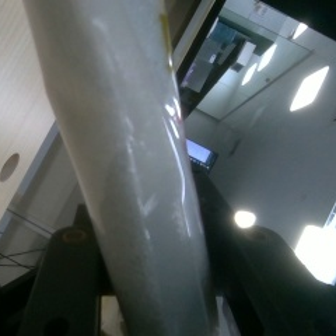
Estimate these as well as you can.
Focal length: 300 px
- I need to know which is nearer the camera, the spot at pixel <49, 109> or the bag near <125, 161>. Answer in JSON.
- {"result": "bag near <125, 161>"}
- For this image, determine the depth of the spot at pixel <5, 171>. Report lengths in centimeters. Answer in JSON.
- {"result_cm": 42.1}
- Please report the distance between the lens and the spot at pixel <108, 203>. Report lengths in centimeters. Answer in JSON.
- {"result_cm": 6.6}
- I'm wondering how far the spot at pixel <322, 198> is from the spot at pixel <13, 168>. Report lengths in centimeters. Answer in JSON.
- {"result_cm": 286.1}
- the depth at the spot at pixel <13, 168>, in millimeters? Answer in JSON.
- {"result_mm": 446}
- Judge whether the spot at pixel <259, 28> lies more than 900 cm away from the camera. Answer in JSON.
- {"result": false}
